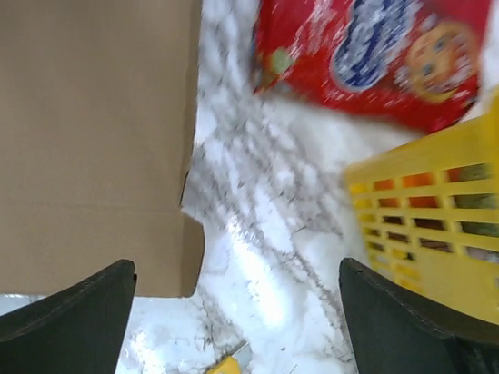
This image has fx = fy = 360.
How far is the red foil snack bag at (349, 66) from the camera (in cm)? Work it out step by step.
Physical size: about 21.0 cm
Edges: (254, 66), (479, 66)
Size in the image = 479 - 254 = 225 px
Distance from the camera = focal length * physical size / size in the image = 360 * 21.0 / 225 = 33.6 cm
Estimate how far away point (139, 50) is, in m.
0.259
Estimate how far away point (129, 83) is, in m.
0.255
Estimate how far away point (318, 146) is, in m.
0.364
